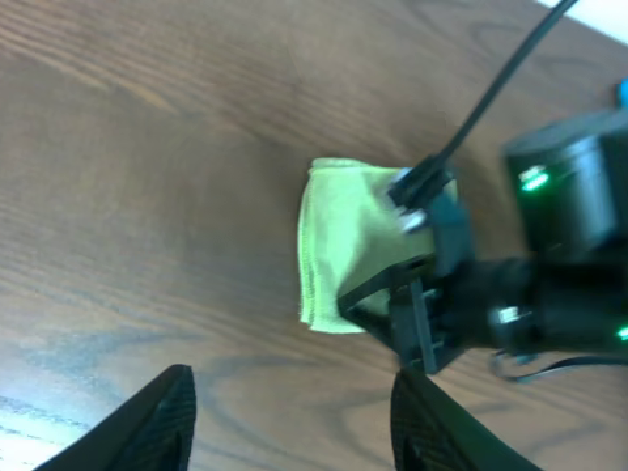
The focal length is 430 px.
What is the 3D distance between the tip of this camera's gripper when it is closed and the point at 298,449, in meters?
0.270

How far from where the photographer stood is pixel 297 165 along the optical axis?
39.6 cm

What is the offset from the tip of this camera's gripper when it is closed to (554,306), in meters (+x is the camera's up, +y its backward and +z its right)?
(-0.003, -0.130, 0.130)

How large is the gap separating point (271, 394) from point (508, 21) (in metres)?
0.538

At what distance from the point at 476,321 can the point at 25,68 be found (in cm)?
38.9

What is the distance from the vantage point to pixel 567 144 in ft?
0.613

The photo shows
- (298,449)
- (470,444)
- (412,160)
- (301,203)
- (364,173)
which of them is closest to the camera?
(470,444)

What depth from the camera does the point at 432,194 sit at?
0.916 feet

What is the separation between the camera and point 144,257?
1.074 ft

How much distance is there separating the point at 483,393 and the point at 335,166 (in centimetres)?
25.1

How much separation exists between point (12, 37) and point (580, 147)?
41.3cm

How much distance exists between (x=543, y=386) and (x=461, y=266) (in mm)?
242

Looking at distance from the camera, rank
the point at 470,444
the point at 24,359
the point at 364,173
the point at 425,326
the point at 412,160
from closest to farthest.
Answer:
1. the point at 470,444
2. the point at 425,326
3. the point at 24,359
4. the point at 364,173
5. the point at 412,160

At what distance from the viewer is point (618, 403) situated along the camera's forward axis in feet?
1.479

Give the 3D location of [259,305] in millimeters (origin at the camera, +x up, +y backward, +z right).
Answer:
(-58, -349, -45)

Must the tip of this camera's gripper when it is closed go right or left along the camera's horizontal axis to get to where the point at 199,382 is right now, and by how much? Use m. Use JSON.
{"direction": "left", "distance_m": 0.081}

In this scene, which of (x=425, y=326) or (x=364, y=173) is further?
(x=364, y=173)

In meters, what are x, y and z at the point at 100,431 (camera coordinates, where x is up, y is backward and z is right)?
(-0.029, -0.062, -0.032)

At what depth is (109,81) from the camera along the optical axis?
13.97 inches

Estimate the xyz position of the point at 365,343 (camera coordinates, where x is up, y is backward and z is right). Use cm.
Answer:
(-9.4, -37.3, 4.4)

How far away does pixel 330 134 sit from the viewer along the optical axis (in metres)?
0.418

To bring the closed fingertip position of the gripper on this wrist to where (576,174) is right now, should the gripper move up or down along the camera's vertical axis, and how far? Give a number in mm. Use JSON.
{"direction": "up", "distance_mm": 60}

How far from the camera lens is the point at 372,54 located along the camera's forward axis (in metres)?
0.464

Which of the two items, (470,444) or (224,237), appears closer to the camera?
(470,444)

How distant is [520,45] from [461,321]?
0.447 meters

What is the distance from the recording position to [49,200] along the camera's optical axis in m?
0.314

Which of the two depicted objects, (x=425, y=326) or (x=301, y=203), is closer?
(x=425, y=326)
